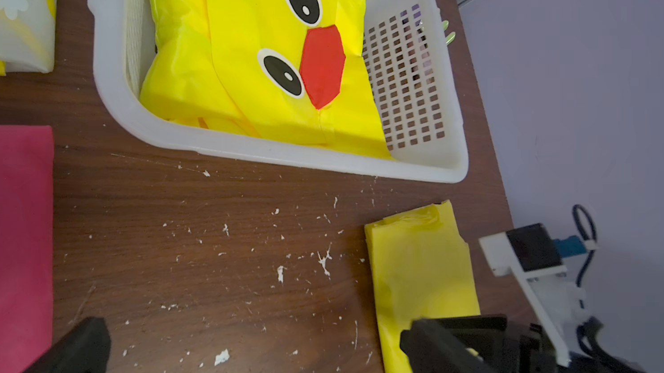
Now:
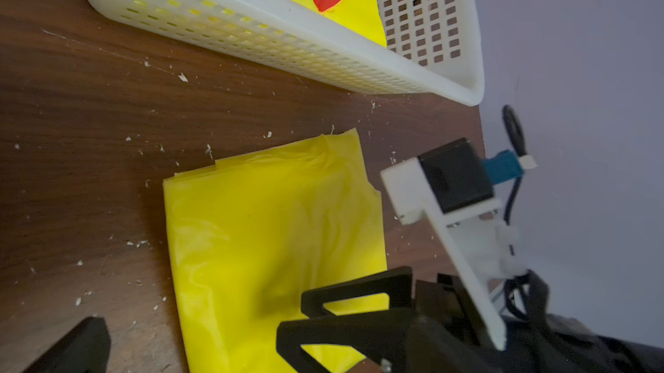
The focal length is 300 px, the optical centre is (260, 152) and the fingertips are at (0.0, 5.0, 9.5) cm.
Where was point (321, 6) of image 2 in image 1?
[318, 104]
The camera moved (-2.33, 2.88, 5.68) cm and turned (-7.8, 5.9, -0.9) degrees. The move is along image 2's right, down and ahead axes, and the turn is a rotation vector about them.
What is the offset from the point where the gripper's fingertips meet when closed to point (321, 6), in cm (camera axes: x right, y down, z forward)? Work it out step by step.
In image 1: (318, 104)
Lens distortion: small, but non-square pixels can throw off triangulation
Depth ~ 26.4 cm
Right of the camera ~ 5.4 cm
Down from the camera ~ -12.1 cm
Offset = (right, down, depth) - fingertips = (5.4, -12.1, 26.4) - (0.0, 5.0, 9.5) = (5.4, -17.1, 16.9) cm
Between the fingers? no
